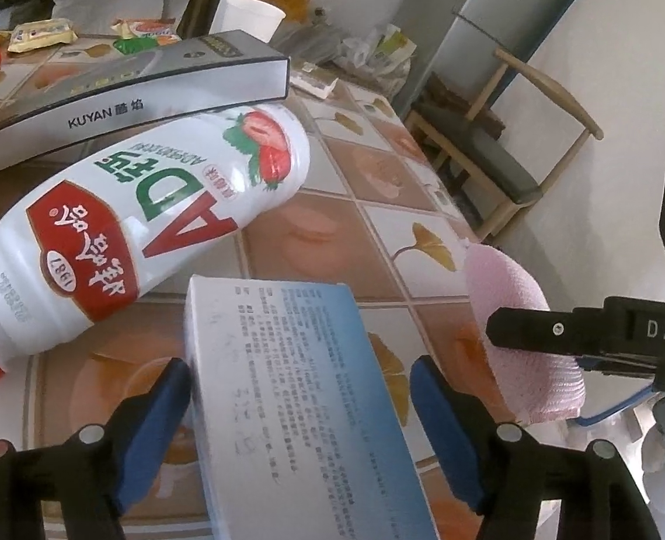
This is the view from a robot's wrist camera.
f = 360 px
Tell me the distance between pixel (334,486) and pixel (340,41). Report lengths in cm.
150.5 cm.
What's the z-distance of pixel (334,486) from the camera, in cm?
9.2 cm.
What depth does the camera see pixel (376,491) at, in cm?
9.5 cm.
